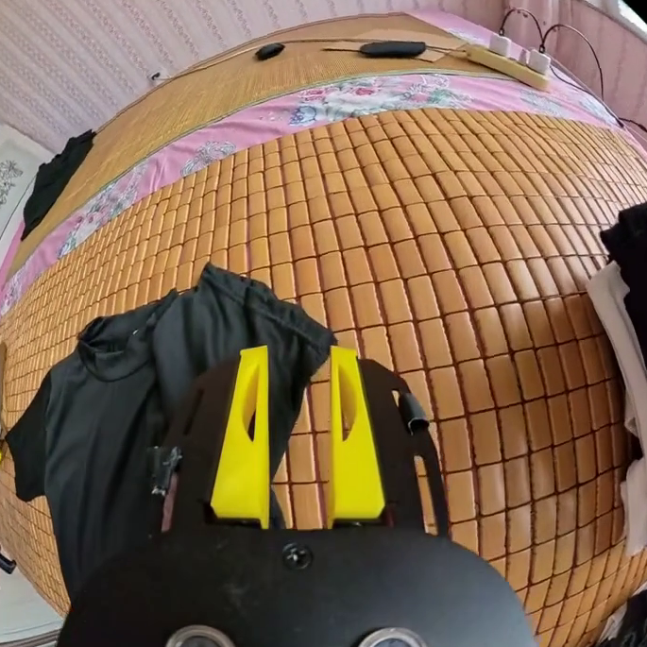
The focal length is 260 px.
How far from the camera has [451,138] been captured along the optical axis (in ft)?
0.803

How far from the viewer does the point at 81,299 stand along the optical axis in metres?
0.303

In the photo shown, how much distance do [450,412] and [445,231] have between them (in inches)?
5.69

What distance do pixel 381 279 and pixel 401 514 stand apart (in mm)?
175

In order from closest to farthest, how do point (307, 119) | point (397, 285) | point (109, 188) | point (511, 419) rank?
point (511, 419) → point (397, 285) → point (307, 119) → point (109, 188)

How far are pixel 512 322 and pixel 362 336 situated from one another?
0.116 m

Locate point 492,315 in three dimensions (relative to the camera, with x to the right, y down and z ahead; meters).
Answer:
(0.126, -0.008, 0.176)

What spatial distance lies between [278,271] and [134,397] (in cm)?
19.0

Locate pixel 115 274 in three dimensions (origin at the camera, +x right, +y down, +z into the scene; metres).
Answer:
(-0.281, -0.074, 0.289)

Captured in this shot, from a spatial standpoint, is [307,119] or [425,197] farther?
[307,119]

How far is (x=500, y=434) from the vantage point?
147 mm

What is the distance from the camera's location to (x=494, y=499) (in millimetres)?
132

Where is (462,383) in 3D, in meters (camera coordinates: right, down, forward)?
(0.096, 0.039, 0.166)

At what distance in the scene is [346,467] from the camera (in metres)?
0.065

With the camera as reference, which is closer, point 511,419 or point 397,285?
point 511,419

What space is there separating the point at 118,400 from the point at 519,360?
1.210 feet

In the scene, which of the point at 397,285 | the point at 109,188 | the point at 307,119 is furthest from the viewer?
the point at 109,188

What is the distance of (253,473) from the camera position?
0.061 m

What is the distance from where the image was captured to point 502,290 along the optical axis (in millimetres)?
180

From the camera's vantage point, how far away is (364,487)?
2.34 inches

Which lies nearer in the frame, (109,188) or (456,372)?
(456,372)

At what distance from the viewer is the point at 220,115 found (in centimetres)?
38.7

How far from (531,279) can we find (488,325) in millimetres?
60
